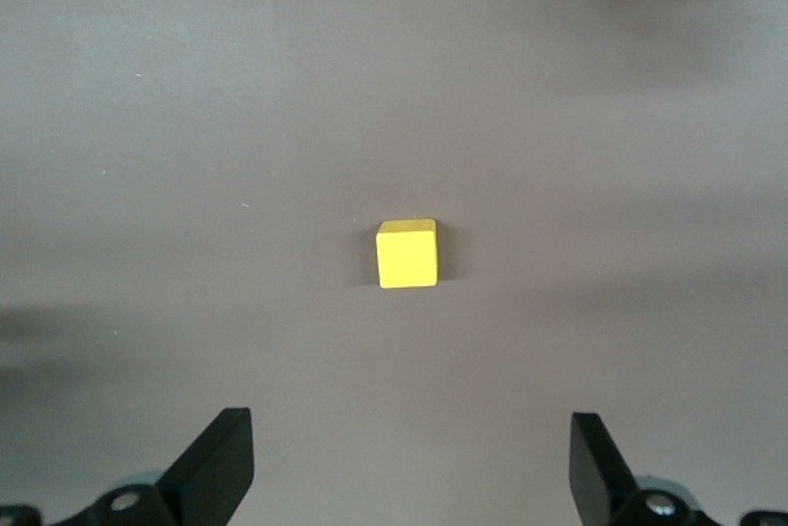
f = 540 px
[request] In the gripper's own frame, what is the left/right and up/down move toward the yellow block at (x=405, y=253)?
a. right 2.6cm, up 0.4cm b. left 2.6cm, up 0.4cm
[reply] b
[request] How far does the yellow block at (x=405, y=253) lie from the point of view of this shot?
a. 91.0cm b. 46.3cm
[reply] b
